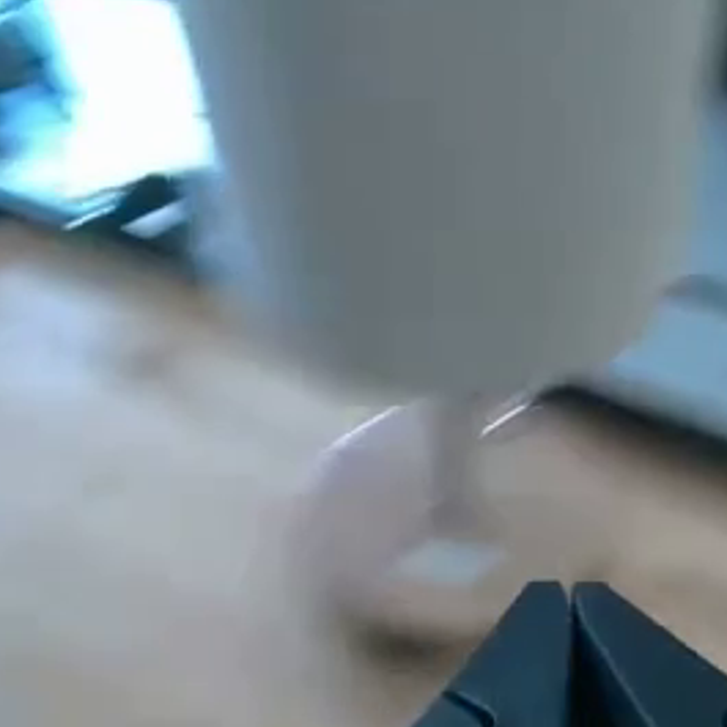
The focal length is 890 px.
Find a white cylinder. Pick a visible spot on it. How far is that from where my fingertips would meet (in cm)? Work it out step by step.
Where the fingertips would meet: at (579, 616), depth ≈ 10.9 cm
White cylinder: at (456, 102), depth ≈ 20.1 cm
Ahead = object depth - fingertip depth = 20.1 - 10.9 = 9.2 cm
Right of the fingertips ≈ -1.9 cm
Down from the fingertips ≈ -10.0 cm
Total distance = √(ahead² + right² + down²) = √(9.2² + (-1.9)² + (-10.0)²) = 13.7 cm
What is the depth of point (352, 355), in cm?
25.2
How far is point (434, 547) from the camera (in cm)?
39.3
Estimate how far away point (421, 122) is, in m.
0.20
